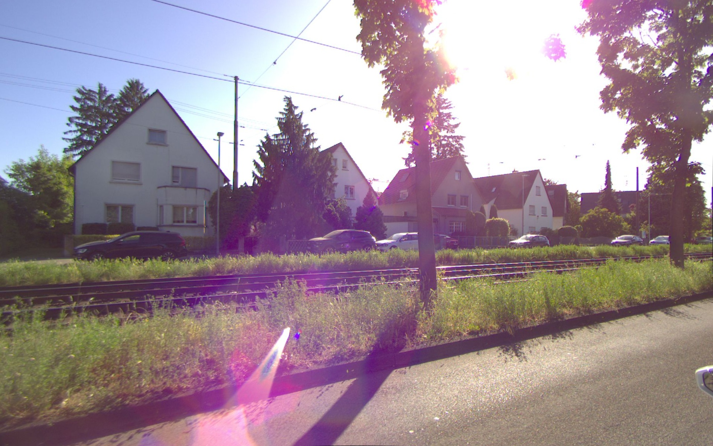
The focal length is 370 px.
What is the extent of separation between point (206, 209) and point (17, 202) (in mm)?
10659

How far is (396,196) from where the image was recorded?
44409 mm

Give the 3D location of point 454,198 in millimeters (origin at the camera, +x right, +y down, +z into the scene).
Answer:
(10711, -2988, 41238)

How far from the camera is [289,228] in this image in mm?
24902

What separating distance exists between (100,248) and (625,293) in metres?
19.2

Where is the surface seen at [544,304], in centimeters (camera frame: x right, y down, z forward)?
(307, 125, 604)

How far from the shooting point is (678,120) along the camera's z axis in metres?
10.6

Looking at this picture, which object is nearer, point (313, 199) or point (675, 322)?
point (675, 322)

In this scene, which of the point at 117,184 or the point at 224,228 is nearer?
the point at 224,228

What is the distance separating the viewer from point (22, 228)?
24864 millimetres

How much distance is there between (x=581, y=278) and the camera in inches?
326

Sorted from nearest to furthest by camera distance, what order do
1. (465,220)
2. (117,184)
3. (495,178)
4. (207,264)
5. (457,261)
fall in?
(207,264)
(457,261)
(117,184)
(465,220)
(495,178)

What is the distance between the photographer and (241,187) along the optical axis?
76.0 ft

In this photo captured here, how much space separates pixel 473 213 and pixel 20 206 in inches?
1363

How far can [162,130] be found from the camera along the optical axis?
87.3 feet

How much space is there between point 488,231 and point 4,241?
35.9 meters

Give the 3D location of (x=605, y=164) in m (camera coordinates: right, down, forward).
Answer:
(46.24, -10.96, 68.64)

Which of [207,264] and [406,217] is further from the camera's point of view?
[406,217]

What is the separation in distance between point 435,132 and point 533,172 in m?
49.3

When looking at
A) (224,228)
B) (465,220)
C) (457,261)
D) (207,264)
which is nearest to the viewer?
(207,264)

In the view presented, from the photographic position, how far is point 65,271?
10210 millimetres

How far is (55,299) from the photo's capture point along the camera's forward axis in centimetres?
771

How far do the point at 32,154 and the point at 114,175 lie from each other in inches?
782
